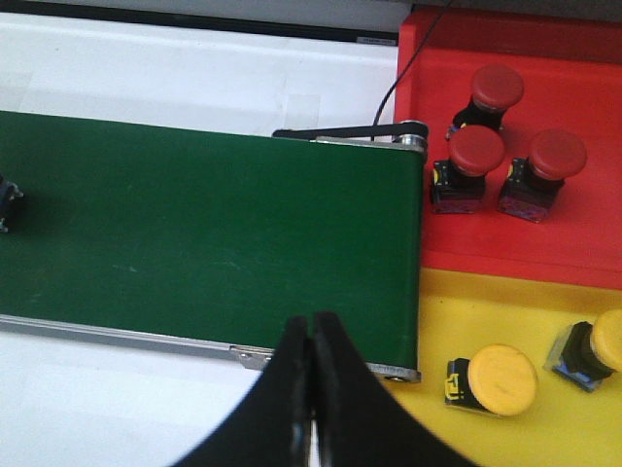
**Report the depth value at the spot at pixel (542, 208). I need it in meters. Roughly is fine. Answer in a sentence.**
The distance from the camera to the spot at pixel (542, 208) is 0.37 m.

**Which is closer to the camera if you compare the spot at pixel (430, 265) and the spot at pixel (260, 382)? Answer in a sentence.**
In this photo, of the spot at pixel (430, 265) and the spot at pixel (260, 382), the one closer to the camera is the spot at pixel (260, 382).

**What's the depth of the spot at pixel (174, 374) in this frame? I need it in meters. Roughly is fine. Answer in a sentence.**
From the viewpoint of this photo, the spot at pixel (174, 374) is 0.35 m away.

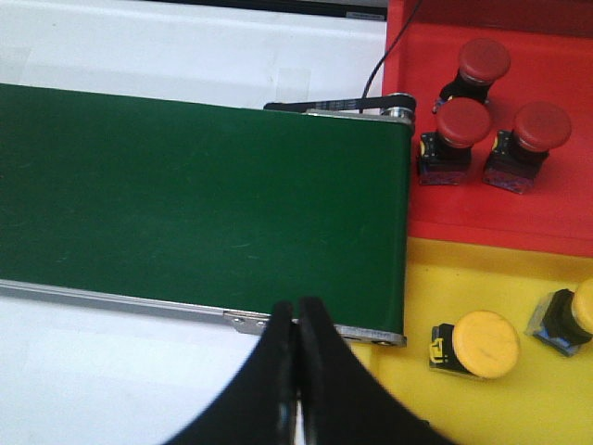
**Report the depth value at the spot at pixel (269, 417). I need it in meters. Roughly is fine. Answer in a sentence.**
The distance from the camera to the spot at pixel (269, 417) is 0.07 m.

**Which is closer to the camera if you compare the spot at pixel (464, 182) and the spot at pixel (182, 299)? Answer in a sentence.**
In this photo, of the spot at pixel (464, 182) and the spot at pixel (182, 299), the one closer to the camera is the spot at pixel (182, 299).

**What's the depth of the spot at pixel (179, 167) in this frame? I need it in meters. Roughly is fine. Answer in a sentence.**
From the viewpoint of this photo, the spot at pixel (179, 167) is 0.32 m away.

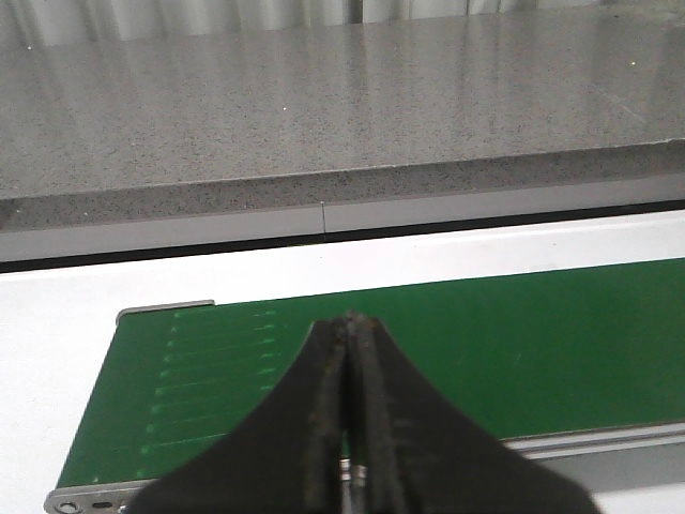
**Report the depth value at the spot at pixel (472, 245). I need it in meters. Roughly is fine. Answer in a sentence.**
The distance from the camera to the spot at pixel (472, 245) is 0.60 m.

**Which is closer to the camera if you compare the spot at pixel (636, 102) and the spot at pixel (313, 465)? Answer in a sentence.**
In this photo, of the spot at pixel (636, 102) and the spot at pixel (313, 465), the one closer to the camera is the spot at pixel (313, 465).

**What's the depth of the spot at pixel (319, 420) in this frame? I need it in meters. Roughly is fine. Answer in a sentence.**
From the viewpoint of this photo, the spot at pixel (319, 420) is 0.07 m away.

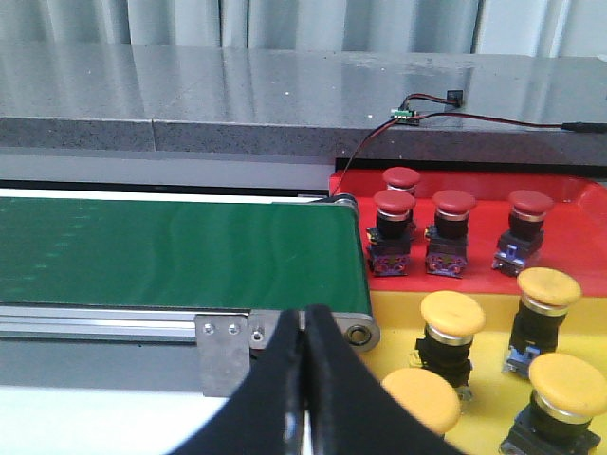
**Report the depth value at the spot at pixel (325, 148). I need it in meters. Roughly is fine. Answer in a sentence.**
The distance from the camera to the spot at pixel (325, 148) is 0.56 m.

**Which is closer to the camera if you compare the spot at pixel (139, 45) and the spot at pixel (202, 237)? Answer in a sentence.**
In this photo, of the spot at pixel (139, 45) and the spot at pixel (202, 237), the one closer to the camera is the spot at pixel (202, 237).

**What's the depth of the spot at pixel (78, 341) in this frame? I need it in meters. Roughly is fine. Answer in a sentence.**
From the viewpoint of this photo, the spot at pixel (78, 341) is 0.35 m away.

